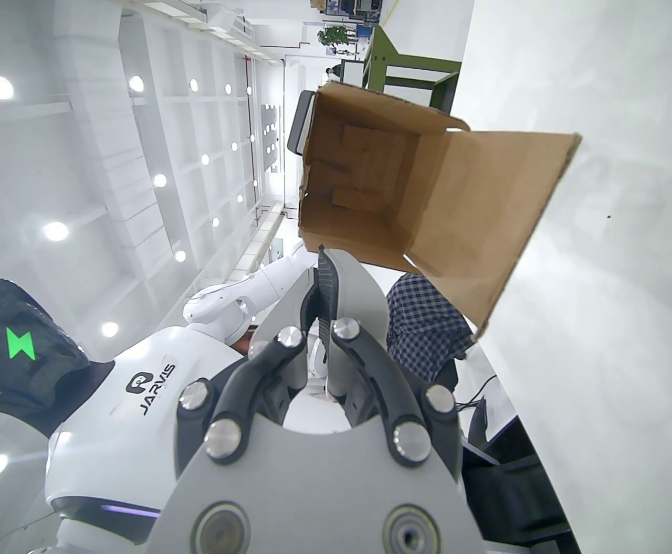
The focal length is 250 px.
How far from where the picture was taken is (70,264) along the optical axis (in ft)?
10.53

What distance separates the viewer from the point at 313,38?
4.98 m

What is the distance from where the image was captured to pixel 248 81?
6.04 metres

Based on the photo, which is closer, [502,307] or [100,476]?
[100,476]

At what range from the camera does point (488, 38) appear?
0.40m

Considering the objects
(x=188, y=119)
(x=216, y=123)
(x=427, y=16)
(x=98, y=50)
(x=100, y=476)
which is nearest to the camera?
(x=100, y=476)

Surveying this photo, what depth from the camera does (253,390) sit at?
68mm

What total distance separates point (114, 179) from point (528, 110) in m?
4.89

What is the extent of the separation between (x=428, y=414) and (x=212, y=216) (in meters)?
6.20

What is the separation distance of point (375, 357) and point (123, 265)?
17.034ft

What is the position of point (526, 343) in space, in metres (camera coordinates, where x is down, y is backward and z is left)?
(0.107, -0.315, -0.259)

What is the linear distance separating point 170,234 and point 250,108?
3.87 metres

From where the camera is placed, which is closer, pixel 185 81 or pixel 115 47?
pixel 115 47

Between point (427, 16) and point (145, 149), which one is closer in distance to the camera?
point (427, 16)

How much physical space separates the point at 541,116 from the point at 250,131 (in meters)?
7.37

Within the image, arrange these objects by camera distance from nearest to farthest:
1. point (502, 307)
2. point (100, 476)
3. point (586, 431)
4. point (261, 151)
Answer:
point (586, 431)
point (100, 476)
point (502, 307)
point (261, 151)

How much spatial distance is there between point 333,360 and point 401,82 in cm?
117.2

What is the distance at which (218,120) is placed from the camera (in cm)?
534.0

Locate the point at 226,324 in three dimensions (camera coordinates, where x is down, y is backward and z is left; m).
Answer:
(0.132, -0.536, 0.226)

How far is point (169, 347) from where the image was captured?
384 millimetres

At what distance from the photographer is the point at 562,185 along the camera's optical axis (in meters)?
0.27

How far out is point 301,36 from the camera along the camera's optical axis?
5058mm

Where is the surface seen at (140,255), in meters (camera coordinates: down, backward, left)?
(-0.130, -4.022, 3.152)
